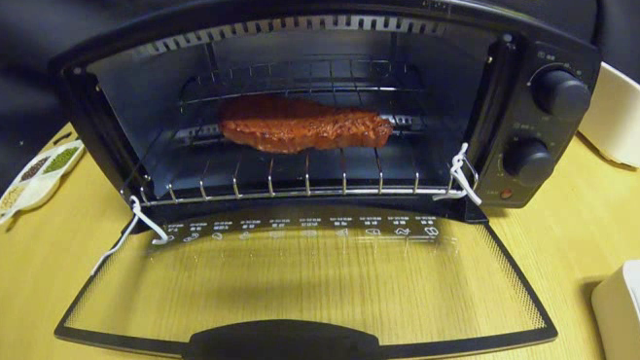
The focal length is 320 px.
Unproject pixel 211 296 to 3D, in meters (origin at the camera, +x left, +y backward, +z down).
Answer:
(0.079, -0.204, 0.092)

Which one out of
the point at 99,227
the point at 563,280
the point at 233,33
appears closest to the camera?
the point at 233,33

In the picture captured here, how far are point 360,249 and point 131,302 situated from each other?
187 mm

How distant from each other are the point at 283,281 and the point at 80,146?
0.383 m

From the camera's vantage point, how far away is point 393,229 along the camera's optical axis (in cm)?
23.9

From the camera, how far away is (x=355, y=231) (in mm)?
240

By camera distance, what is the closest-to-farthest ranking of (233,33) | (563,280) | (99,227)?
(233,33) → (563,280) → (99,227)

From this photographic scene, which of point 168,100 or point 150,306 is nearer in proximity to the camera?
point 150,306

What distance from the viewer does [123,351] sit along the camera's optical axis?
164mm

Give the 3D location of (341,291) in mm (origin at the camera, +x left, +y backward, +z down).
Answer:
(-15, -201, 85)

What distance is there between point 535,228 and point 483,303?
113 millimetres

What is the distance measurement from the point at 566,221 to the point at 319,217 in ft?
0.818

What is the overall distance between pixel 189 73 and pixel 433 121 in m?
0.247

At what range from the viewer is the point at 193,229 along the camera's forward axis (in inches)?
9.92

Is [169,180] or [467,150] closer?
[467,150]

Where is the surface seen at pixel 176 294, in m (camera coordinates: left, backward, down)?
(0.109, -0.207, 0.093)

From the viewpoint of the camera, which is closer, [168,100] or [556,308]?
[556,308]

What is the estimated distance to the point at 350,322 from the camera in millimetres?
182

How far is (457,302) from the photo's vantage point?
189mm

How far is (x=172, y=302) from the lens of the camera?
0.663ft

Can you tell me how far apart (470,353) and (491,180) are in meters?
0.141

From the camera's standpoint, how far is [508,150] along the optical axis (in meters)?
0.196

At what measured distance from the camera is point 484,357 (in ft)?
0.510
